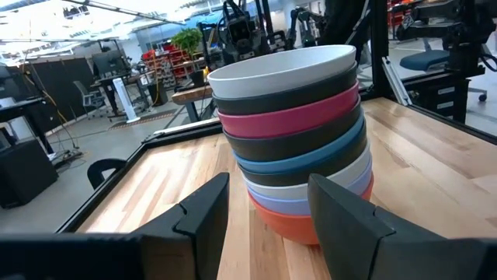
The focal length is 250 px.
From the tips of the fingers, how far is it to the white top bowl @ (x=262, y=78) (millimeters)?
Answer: about 112 millimeters
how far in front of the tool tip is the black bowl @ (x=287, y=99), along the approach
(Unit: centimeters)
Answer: about 10.5 centimeters
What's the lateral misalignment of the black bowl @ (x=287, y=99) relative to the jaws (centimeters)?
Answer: 2.0 centimeters right
